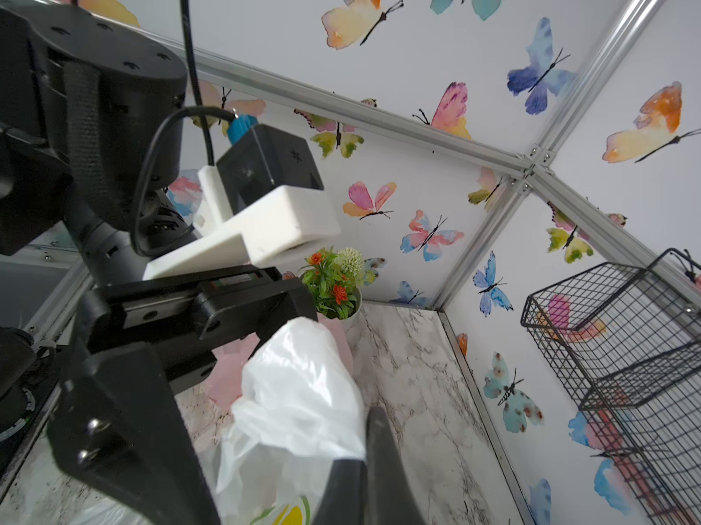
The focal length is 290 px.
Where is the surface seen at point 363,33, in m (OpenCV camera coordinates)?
(0.020, -0.324, 0.444)

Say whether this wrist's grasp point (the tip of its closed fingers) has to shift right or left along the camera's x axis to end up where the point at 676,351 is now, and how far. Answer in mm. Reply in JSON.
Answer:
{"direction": "right", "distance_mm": 398}

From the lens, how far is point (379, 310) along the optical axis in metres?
0.719

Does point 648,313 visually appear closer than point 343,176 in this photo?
Yes

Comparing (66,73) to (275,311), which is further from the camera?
(275,311)

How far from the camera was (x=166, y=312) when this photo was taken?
12.6cm

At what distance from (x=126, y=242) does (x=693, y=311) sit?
0.549 meters

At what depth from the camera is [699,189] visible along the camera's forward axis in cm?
35.7

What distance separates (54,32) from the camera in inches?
4.23

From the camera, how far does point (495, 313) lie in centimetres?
65.0

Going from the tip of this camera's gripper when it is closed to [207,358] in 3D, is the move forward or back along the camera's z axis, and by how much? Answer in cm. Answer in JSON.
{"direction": "forward", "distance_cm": 4.4}

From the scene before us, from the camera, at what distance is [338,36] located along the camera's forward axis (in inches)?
17.44

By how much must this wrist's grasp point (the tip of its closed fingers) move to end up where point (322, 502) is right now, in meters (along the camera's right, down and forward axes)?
(-0.009, -0.004, -0.034)

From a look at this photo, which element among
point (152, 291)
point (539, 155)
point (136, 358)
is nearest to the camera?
point (136, 358)

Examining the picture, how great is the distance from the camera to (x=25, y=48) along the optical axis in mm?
110

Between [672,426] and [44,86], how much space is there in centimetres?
61.4

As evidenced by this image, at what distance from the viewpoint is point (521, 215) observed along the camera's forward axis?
24.12 inches

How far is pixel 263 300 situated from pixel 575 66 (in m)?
0.640

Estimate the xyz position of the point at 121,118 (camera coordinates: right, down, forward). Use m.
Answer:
(-0.090, -0.053, 0.118)

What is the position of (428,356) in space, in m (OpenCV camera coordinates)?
(0.178, 0.199, 0.665)

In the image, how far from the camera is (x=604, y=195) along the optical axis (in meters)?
0.462

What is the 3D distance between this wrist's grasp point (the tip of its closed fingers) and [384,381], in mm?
526

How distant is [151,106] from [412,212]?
1.882ft

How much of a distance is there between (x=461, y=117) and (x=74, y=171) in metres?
0.558

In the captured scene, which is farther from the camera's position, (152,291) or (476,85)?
(476,85)

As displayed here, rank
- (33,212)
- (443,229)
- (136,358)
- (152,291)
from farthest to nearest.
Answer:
(443,229) > (33,212) > (152,291) > (136,358)

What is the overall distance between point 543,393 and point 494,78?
526 millimetres
